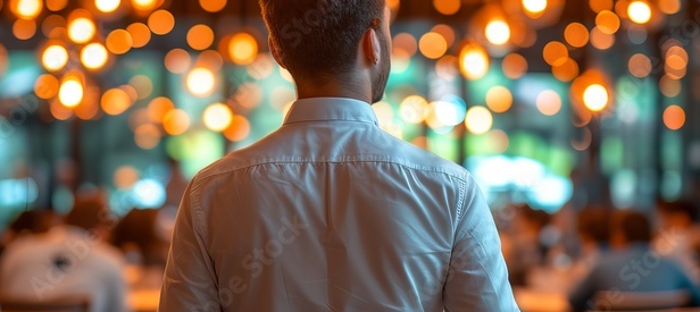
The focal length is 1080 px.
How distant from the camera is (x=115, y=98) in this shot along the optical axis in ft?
46.0

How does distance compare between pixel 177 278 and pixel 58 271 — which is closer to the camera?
pixel 177 278

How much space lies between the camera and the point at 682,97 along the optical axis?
13.2 meters

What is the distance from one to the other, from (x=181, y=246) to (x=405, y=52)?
10959 millimetres

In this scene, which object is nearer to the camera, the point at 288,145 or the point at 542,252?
the point at 288,145

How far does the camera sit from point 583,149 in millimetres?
16343

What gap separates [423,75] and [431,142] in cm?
103

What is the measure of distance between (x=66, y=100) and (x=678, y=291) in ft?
12.8

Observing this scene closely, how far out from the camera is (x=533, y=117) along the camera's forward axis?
659 inches

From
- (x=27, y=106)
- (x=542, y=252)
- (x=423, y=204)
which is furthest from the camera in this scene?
(x=27, y=106)

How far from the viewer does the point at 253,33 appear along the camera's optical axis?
835 centimetres

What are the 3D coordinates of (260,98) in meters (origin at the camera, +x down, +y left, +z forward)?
(-0.88, 1.36, 16.37)

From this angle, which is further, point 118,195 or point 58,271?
point 118,195

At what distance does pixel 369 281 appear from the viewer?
1734 millimetres

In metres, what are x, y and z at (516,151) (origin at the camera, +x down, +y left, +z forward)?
(-0.07, -2.60, 16.84)

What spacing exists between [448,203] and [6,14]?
13.4 metres

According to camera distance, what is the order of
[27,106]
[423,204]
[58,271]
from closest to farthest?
1. [423,204]
2. [58,271]
3. [27,106]

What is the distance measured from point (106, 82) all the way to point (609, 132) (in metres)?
7.48

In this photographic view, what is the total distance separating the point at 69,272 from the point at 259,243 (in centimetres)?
431

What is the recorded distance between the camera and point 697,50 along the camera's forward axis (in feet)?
41.0

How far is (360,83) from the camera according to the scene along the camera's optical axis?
180cm

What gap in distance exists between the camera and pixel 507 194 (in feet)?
55.1

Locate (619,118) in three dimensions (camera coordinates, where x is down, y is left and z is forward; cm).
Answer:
(-53, -382, 1523)
